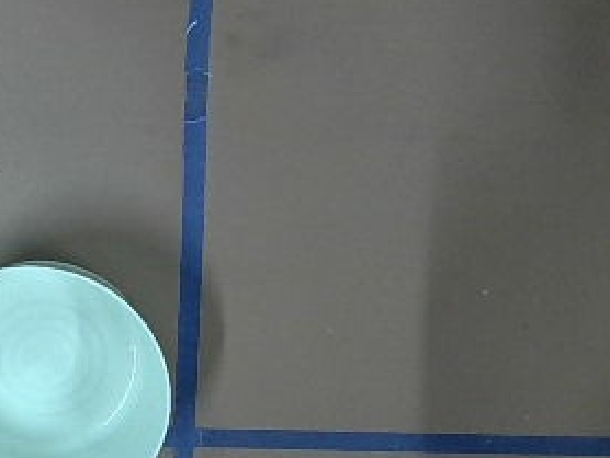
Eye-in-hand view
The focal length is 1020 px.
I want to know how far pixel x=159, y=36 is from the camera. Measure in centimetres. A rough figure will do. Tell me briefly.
The depth of pixel x=159, y=36 is 44cm.

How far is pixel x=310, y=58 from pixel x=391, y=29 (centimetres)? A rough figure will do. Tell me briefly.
The real-world distance between pixel x=310, y=58 and pixel x=391, y=29 is approximately 4cm.

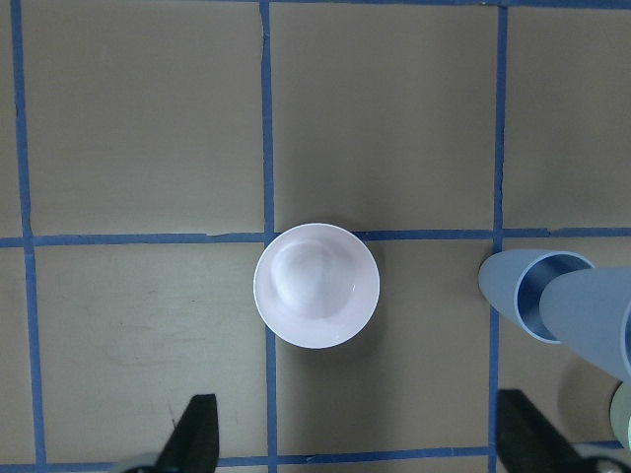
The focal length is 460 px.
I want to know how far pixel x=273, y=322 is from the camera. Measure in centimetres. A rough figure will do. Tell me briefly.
The depth of pixel x=273, y=322 is 44cm.

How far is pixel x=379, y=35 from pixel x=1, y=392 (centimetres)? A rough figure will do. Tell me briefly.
The real-world distance between pixel x=379, y=35 and pixel x=1, y=392 is approximately 53cm.

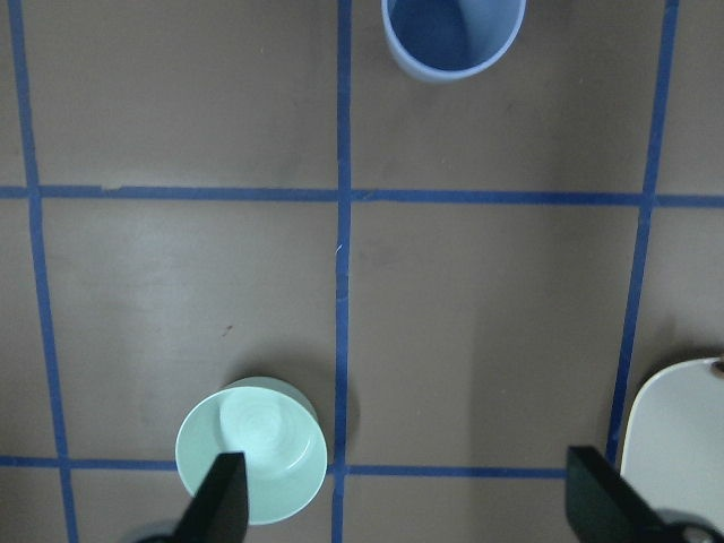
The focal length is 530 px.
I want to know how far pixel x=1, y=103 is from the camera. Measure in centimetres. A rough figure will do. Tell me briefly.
The depth of pixel x=1, y=103 is 40cm.

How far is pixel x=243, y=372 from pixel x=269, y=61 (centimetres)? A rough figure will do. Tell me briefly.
The real-world distance between pixel x=243, y=372 and pixel x=269, y=61 is approximately 25cm.

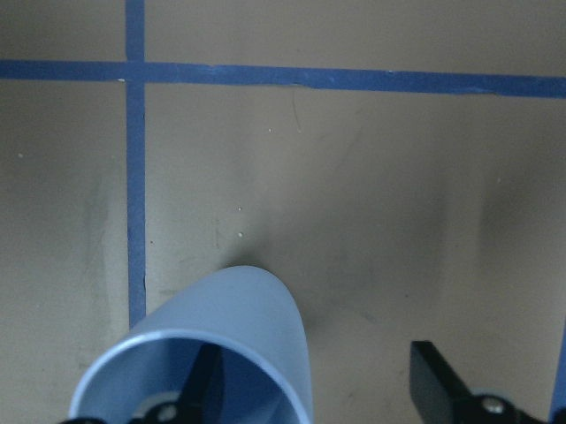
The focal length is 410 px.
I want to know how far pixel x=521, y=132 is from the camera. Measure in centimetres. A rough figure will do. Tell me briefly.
The depth of pixel x=521, y=132 is 20cm.

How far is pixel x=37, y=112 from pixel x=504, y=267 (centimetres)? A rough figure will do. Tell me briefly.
The real-world distance between pixel x=37, y=112 and pixel x=504, y=267 is approximately 26cm.

